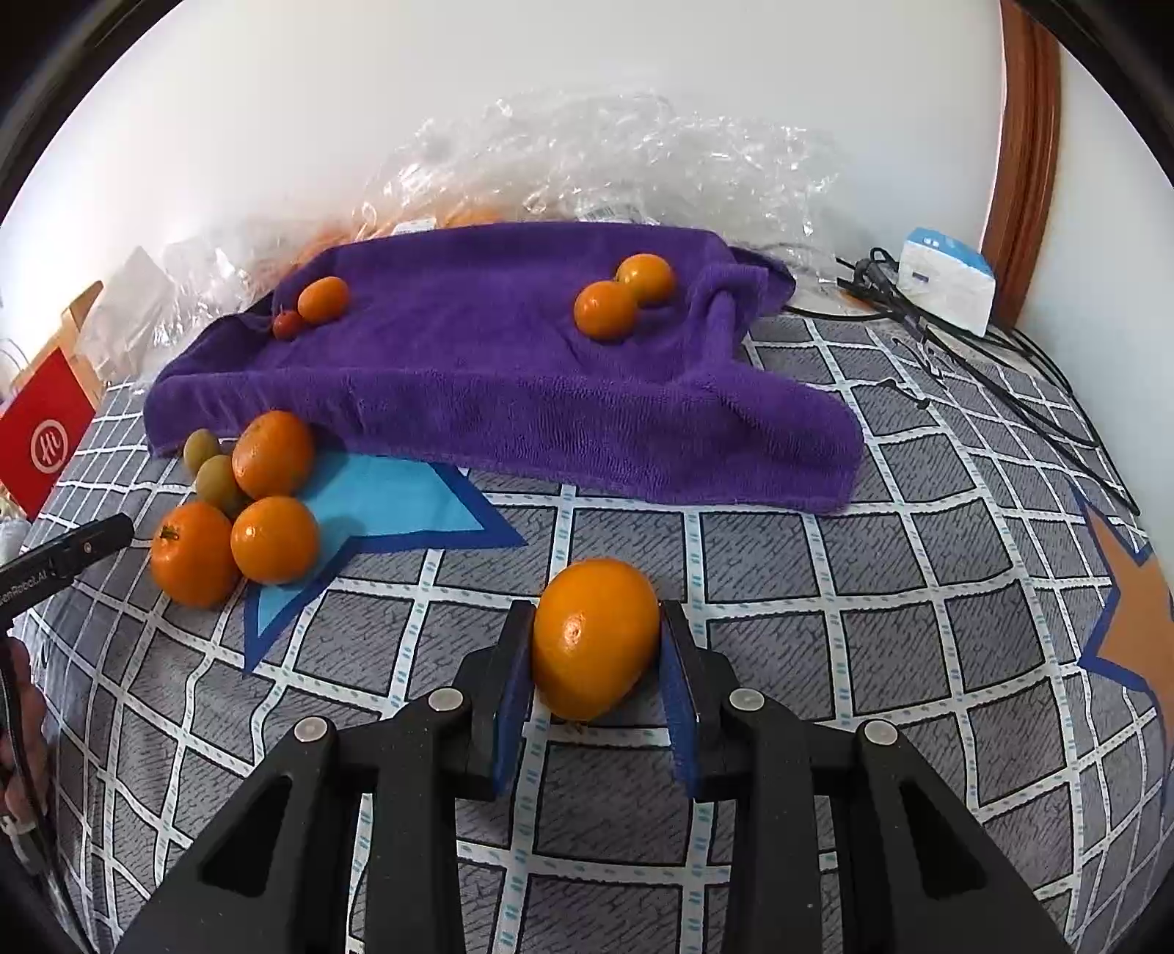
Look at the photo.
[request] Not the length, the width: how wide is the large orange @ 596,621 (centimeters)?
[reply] 2.9cm.
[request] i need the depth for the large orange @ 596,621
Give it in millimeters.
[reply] 98mm.
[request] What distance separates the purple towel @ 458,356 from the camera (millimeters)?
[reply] 215mm.
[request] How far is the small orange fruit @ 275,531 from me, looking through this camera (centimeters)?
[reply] 12.5cm.
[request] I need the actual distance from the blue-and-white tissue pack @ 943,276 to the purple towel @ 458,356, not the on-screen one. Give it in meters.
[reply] 0.368m.
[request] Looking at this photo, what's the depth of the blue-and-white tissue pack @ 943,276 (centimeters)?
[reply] 24.9cm.
